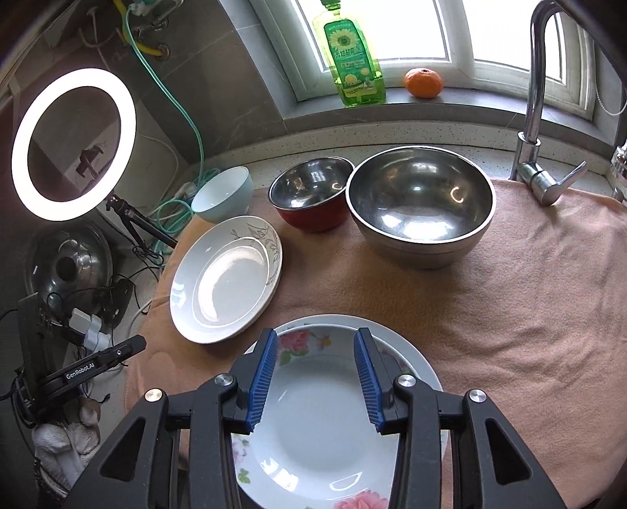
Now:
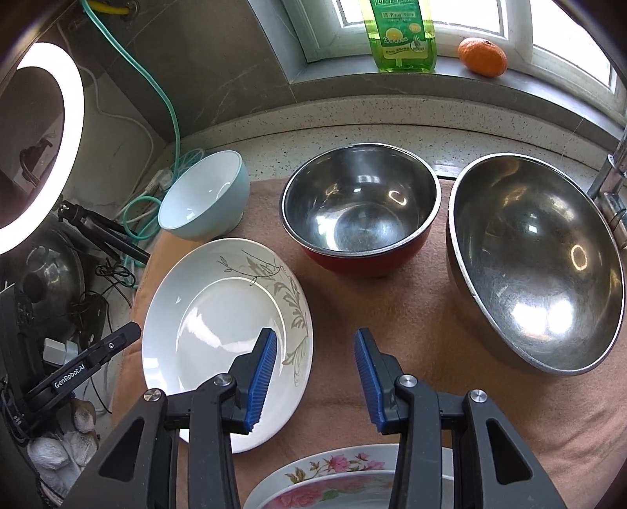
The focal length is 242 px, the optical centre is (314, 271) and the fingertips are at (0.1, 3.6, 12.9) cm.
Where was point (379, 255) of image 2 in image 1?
[315, 207]
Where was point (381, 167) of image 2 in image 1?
[328, 170]
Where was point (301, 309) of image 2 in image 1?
[278, 250]
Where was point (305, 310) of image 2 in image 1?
[280, 251]
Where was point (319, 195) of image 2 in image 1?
[293, 189]
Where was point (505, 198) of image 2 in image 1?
[394, 172]
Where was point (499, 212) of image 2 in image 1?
[391, 182]
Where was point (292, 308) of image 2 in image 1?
[274, 251]
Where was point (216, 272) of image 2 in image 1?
[228, 239]
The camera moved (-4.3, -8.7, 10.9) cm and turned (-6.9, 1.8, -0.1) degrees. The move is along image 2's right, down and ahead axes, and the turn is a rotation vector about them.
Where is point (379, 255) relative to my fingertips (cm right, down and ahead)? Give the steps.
Same point in image 1: (315, 207)
Lens distortion: small
Without the rotation = (315, 207) rotated by (6.9, -1.8, 0.1) degrees = (307, 175)
Disparity in y = 175 - 255 = -80 px
Pixels from centre = 175 - 271 = -96 px
Depth = (focal length * move down - pixels from centre * move ahead) / disparity = (242 * (-8.7) - (-96) * 10.9) / (-80) = (-2105.4 - (-1046.4)) / (-80) = -1059 / (-80) = 13.2 cm
Right of the camera = (x - centre x) * depth / focal length = (379 - 314) * 13.2 / 242 = 3.5 cm
Down from the camera = (y - centre y) * depth / focal length = (255 - 271) * 13.2 / 242 = -0.9 cm
Offset = (right, down, depth) - fingertips = (3.5, -0.9, 13.2) - (0.1, 3.6, 12.9) = (3.4, -4.5, 0.3) cm
Is that point where the fingertips would close? no
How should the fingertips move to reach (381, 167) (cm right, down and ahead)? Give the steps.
Same point in image 1: (328, 170)
Lens distortion: too large to triangulate
Estimated depth ~ 17.5 cm
Right of the camera ~ 5.4 cm
Down from the camera ~ -8.3 cm
Offset = (right, down, depth) - fingertips = (5.4, -8.3, 17.5) - (0.1, 3.6, 12.9) = (5.3, -11.9, 4.6) cm
Is that point where the fingertips would close? no
